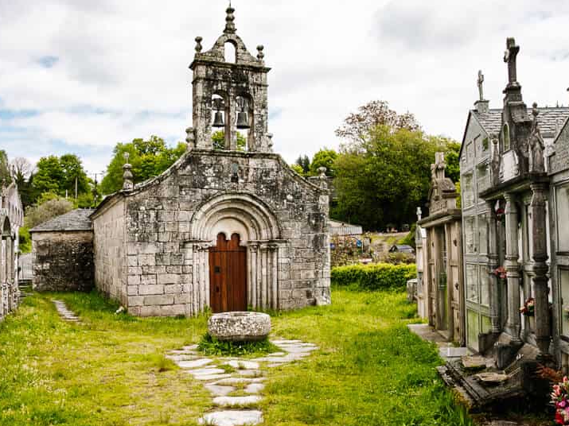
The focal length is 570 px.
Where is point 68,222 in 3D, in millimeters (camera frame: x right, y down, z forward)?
(-8955, 379, 23105)

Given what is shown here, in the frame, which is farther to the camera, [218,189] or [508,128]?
[218,189]

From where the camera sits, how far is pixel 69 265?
884 inches

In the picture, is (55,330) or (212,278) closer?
(55,330)

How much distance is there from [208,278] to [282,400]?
9002mm

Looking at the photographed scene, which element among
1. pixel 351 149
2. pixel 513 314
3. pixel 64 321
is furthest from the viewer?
pixel 351 149

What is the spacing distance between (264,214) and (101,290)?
25.5 feet

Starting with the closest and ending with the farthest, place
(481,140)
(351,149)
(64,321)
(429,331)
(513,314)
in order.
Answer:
1. (513,314)
2. (481,140)
3. (429,331)
4. (64,321)
5. (351,149)

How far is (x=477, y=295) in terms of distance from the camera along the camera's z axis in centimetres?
798

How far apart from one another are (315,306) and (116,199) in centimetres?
636

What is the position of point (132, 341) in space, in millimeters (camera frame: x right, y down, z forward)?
(-3054, 2582, 11227)

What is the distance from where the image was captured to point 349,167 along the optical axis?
38.3m

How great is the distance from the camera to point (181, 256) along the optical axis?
48.3 feet

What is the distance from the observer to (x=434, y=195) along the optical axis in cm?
1058

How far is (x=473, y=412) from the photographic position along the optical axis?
5.39 metres

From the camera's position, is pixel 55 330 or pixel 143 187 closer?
pixel 55 330

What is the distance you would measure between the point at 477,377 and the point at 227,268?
10.6m

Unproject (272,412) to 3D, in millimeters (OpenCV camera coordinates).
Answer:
(-134, 2214, 6258)

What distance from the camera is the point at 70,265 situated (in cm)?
2247

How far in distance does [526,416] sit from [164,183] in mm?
11216

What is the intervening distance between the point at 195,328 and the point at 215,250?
340cm

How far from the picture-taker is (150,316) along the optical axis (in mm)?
14276

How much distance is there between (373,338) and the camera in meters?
10.5
